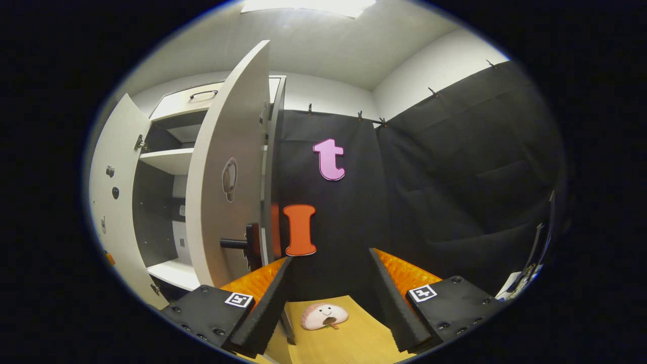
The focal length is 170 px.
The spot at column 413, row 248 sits 70.8 centimeters from the camera.
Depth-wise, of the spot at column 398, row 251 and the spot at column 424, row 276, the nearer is the spot at column 424, row 276.
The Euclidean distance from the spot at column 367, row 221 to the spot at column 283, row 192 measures 49.8 centimeters.
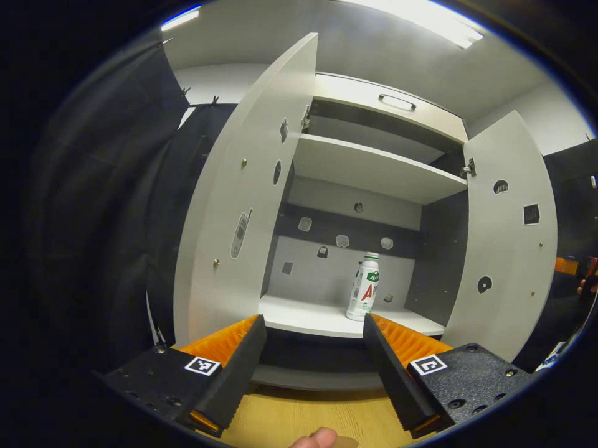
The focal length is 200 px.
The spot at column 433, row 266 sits 51.5 centimeters from the camera.
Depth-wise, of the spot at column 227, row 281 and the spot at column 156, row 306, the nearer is the spot at column 227, row 281.
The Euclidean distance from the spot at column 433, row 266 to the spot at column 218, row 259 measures 62.0 centimeters.
